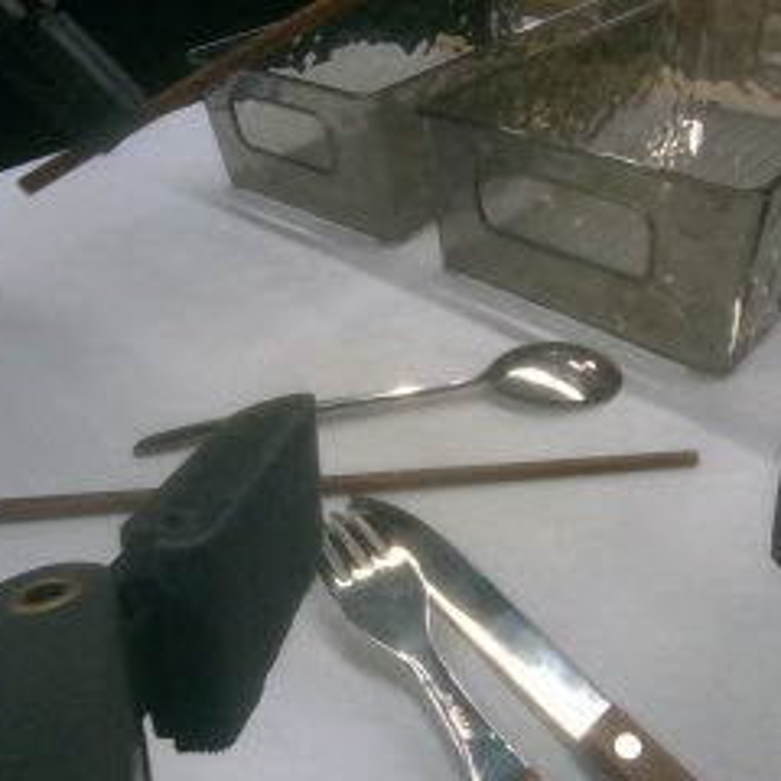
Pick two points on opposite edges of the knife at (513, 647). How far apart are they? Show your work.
Physical size ≈ 1.5 cm
Endpoints: (497, 665), (535, 625)
Size in the image = √((535 - 497)² + (665 - 625)²) = 55 px
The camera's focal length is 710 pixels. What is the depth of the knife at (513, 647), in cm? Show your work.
Depth = focal length × physical size / size in the image = 710 × 1.5 / 55 = 19.4 cm
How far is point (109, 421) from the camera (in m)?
0.279
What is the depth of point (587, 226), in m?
0.307
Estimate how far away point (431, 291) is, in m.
0.330
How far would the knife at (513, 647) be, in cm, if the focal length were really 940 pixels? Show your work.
Depth = focal length × physical size / size in the image = 940 × 1.5 / 55 = 25.6 cm
